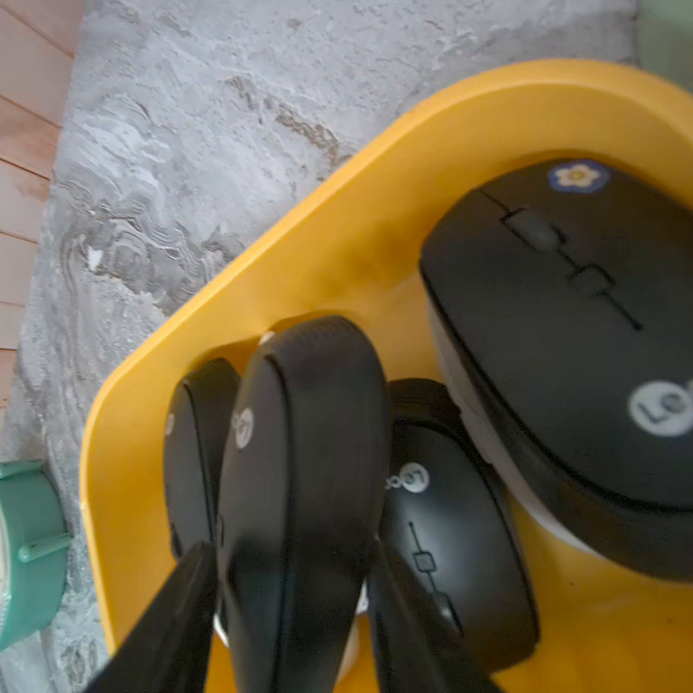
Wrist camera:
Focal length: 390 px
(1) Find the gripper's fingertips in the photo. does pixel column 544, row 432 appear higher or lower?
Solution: higher
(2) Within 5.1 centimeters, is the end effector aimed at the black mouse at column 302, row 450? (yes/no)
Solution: yes
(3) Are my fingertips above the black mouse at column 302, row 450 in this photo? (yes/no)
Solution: no
